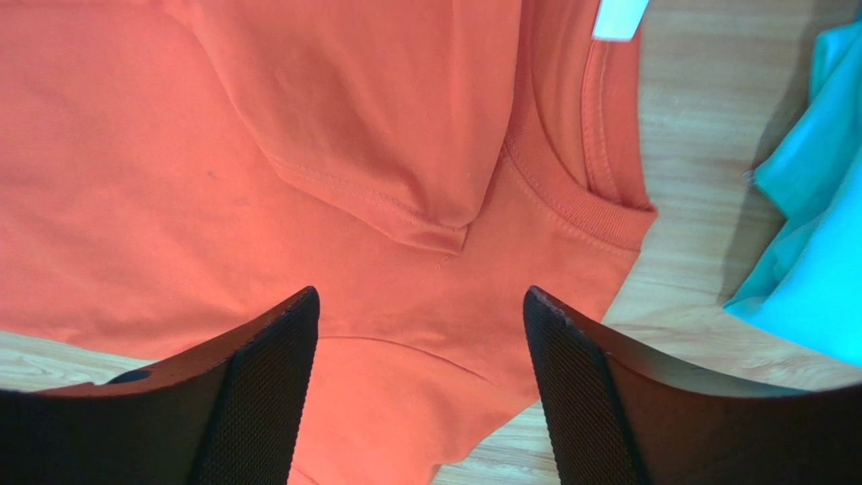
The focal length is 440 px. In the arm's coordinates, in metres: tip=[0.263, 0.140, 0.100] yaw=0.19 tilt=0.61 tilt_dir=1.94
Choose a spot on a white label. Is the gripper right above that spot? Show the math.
White label: at (609, 19)
Spot straight below the gripper: (446, 227)
Error right in the picture: about 0.073 m
Error up in the picture: about 0.099 m
Picture right, in the arm's axes = (cos(yaw), sin(yaw)) = (cos(0.19), sin(0.19)) = (0.982, 0.189)
Picture up, in the arm's axes = (-sin(yaw), cos(yaw)) = (-0.189, 0.982)
Move = error right * picture right + error up * picture up = 0.073 * (0.982, 0.189) + 0.099 * (-0.189, 0.982) = (0.053, 0.111) m
Target = tip + move = (0.263, 0.140) + (0.053, 0.111) = (0.316, 0.251) m
Distance to move = sqrt(0.053^2 + 0.111^2) = 0.123 m
Lined up (within 0.02 m)? 0.123 >= 0.02, so no
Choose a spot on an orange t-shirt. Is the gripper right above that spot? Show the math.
Orange t-shirt: at (372, 150)
Spot straight below the gripper: (446, 227)
Error right in the picture: about -0.039 m
Error up in the picture: about 0.041 m
Picture right, in the arm's axes = (cos(yaw), sin(yaw)) = (cos(0.19), sin(0.19)) = (0.982, 0.189)
Picture up, in the arm's axes = (-sin(yaw), cos(yaw)) = (-0.189, 0.982)
Move = error right * picture right + error up * picture up = -0.039 * (0.982, 0.189) + 0.041 * (-0.189, 0.982) = (-0.046, 0.033) m
Target = tip + move = (0.263, 0.140) + (-0.046, 0.033) = (0.217, 0.173) m
Distance to move = sqrt((-0.046)^2 + 0.033^2) = 0.057 m
Lined up (within 0.02 m)? 0.057 >= 0.02, so no
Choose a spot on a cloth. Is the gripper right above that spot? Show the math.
Cloth: at (794, 300)
Spot straight below the gripper: (446, 227)
Error right in the picture: about 0.154 m
Error up in the picture: about -0.020 m
Picture right, in the arm's axes = (cos(yaw), sin(yaw)) = (cos(0.19), sin(0.19)) = (0.982, 0.189)
Picture up, in the arm's axes = (-sin(yaw), cos(yaw)) = (-0.189, 0.982)
Move = error right * picture right + error up * picture up = 0.154 * (0.982, 0.189) + (-0.020) * (-0.189, 0.982) = (0.155, 0.009) m
Target = tip + move = (0.263, 0.140) + (0.155, 0.009) = (0.418, 0.149) m
Distance to move = sqrt(0.155^2 + 0.009^2) = 0.155 m
Lined up (within 0.02 m)? 0.155 >= 0.02, so no
